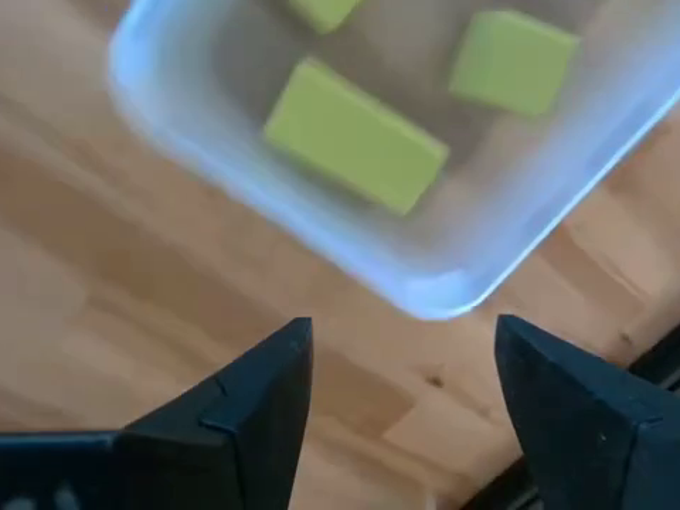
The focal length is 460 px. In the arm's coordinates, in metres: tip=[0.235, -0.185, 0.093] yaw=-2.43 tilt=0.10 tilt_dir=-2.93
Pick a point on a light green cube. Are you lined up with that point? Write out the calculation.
Light green cube: pixel (516, 54)
Going straight down, the gripper lands at: (368, 204)
Gap right in the picture ≈ 0.061 m
Gap up in the picture ≈ 0.062 m
Picture right, in the arm's axes = (cos(yaw), sin(yaw)) = (cos(-2.43), sin(-2.43)) = (-0.757, -0.653)
Picture up, in the arm's axes = (-sin(yaw), cos(yaw)) = (0.653, -0.757)
Move = gap right * picture right + gap up * picture up = 0.061 * (-0.757, -0.653) + 0.062 * (0.653, -0.757) = (-0.006, -0.087) m
Goal = tip + move = (0.235, -0.185) + (-0.006, -0.087) = (0.229, -0.272) m
Length of the move = sqrt((-0.006)^2 + (-0.087)^2) = 0.087 m
Lined up (within 0.02 m)? 0.087 >= 0.02, so no
